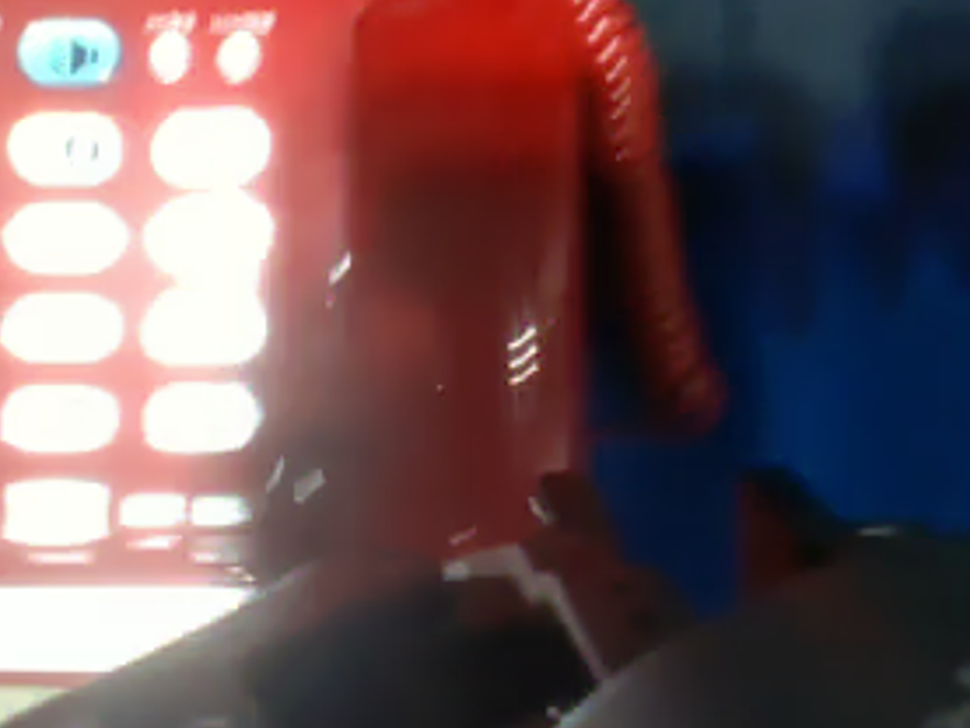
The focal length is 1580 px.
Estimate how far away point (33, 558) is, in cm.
33.1
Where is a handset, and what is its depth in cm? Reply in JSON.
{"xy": [460, 390], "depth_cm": 32.8}
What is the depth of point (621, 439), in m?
0.374
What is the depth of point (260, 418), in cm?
33.0
